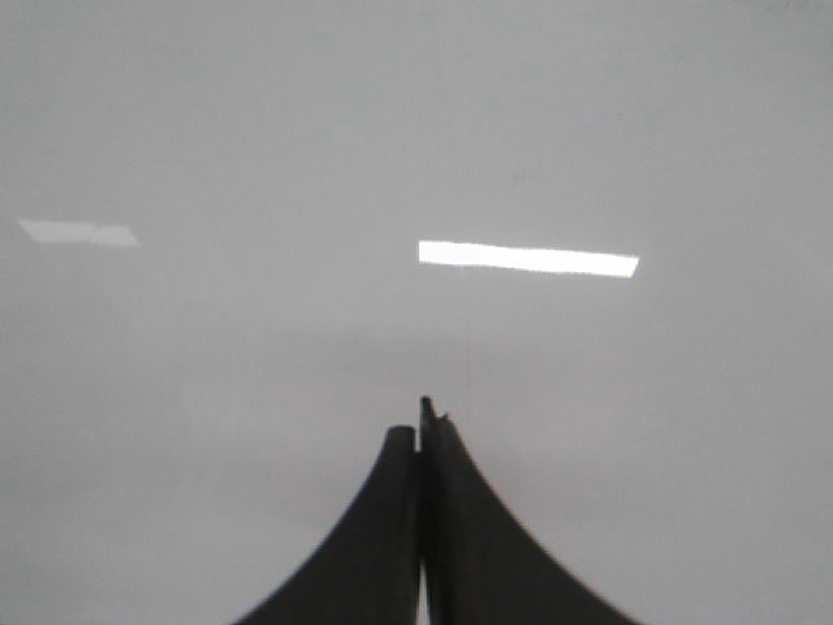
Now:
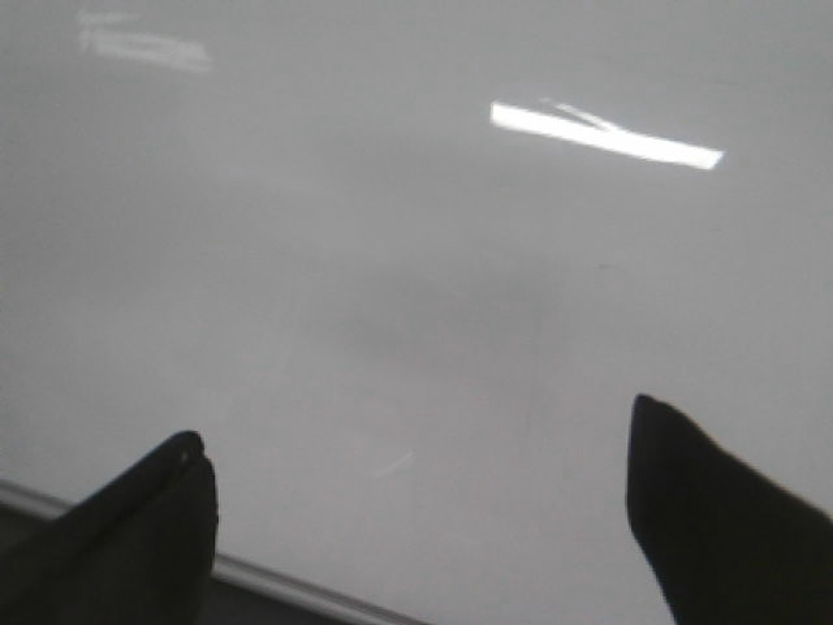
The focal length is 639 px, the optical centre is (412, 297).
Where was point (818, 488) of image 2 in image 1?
[790, 373]
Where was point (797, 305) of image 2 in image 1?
[710, 179]
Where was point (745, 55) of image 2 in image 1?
out of view
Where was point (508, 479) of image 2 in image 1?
hidden
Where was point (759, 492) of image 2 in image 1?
on the gripper
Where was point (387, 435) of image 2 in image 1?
[316, 418]
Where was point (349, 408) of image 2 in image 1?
[269, 395]
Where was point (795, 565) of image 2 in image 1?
on the gripper
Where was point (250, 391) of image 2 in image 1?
[153, 399]
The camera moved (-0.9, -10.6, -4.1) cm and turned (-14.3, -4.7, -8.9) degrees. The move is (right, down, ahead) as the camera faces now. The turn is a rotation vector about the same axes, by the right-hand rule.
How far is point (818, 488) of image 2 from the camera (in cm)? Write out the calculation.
Match in image 1: (790, 373)
Lens distortion: small
Corrected for the turn = (790, 373) rotated by (14.3, 4.7, 8.9) degrees = (855, 278)
Shift in y = 278 - 488 = -210 px
Pixels from centre = 278 - 297 = -19 px
Depth = (focal length * move down - pixels from centre * move ahead) / shift = (639 * (-10.6) - (-19) * (-4.1)) / (-210) = (-6773.4 - 77.9) / (-210) = -6851.3 / (-210) = 32.6 cm
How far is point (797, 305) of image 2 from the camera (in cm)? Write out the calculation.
Match in image 1: (710, 179)
Lens distortion: small
Corrected for the turn = (710, 179) rotated by (14.3, 4.7, 8.9) degrees = (832, 53)
Shift in y = 53 - 305 = -252 px
Pixels from centre = 53 - 297 = -244 px
Depth = (focal length * move down - pixels from centre * move ahead) / shift = (639 * (-10.6) - (-244) * (-4.1)) / (-252) = (-6773.4 - 1000.4) / (-252) = -7773.8 / (-252) = 30.8 cm
